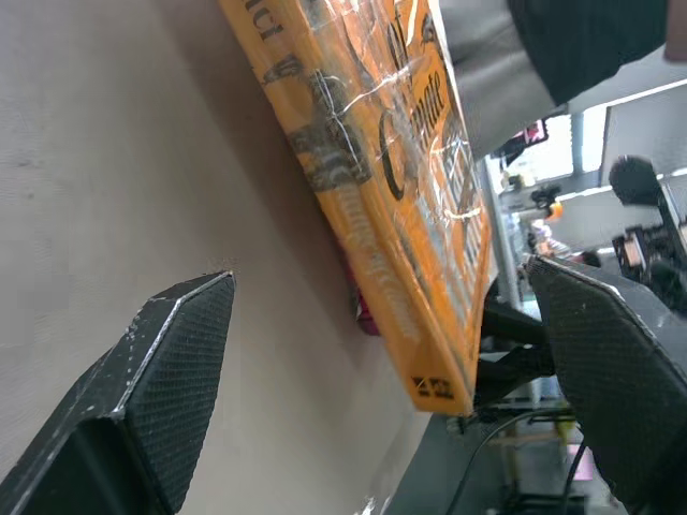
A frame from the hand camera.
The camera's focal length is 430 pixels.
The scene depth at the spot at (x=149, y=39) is 13.4 cm.
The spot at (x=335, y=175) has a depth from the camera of 13.9 cm.
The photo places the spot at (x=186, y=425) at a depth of 7.3 cm.
